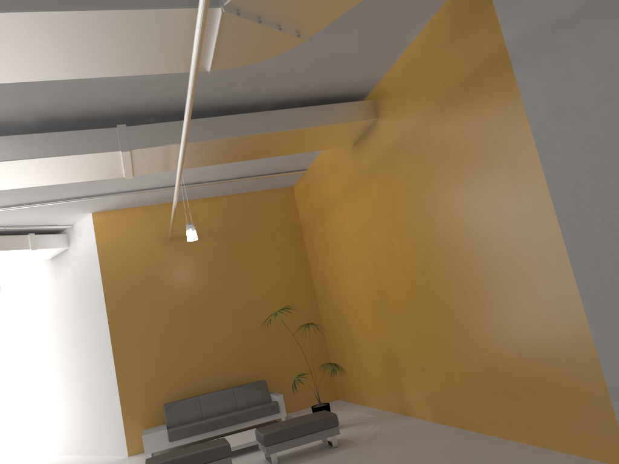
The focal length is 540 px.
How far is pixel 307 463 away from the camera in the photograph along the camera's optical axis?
6.41 m

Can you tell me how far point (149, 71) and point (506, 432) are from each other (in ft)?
16.6

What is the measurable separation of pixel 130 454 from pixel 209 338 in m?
2.41

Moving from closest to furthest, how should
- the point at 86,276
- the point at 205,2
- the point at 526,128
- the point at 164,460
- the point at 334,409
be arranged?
the point at 205,2 < the point at 526,128 < the point at 164,460 < the point at 334,409 < the point at 86,276

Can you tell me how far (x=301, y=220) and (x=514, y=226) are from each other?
652 cm

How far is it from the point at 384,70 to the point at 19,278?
34.1ft

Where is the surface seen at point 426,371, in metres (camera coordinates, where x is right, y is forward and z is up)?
(1.55, 7.08, -1.85)

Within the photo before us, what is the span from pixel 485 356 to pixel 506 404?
0.51m

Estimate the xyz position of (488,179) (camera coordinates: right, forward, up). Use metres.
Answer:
(1.76, 5.28, 0.52)

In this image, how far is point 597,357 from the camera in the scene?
4.32m

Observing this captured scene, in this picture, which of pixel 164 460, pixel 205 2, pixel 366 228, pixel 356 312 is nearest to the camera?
pixel 205 2

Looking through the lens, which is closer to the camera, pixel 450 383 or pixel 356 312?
pixel 450 383

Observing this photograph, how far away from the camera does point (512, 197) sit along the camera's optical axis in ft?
16.3

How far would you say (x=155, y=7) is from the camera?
13.0 ft

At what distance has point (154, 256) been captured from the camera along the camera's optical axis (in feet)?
33.9

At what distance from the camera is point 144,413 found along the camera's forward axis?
969cm

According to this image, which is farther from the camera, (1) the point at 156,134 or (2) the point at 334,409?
(2) the point at 334,409

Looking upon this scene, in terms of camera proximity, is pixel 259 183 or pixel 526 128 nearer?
pixel 526 128

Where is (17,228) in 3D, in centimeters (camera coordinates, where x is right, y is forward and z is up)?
(-548, 1005, 6)

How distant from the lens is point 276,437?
6670mm

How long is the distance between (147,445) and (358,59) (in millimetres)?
6763

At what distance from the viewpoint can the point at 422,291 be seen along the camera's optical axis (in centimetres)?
686

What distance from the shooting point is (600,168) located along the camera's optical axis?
4.27 m
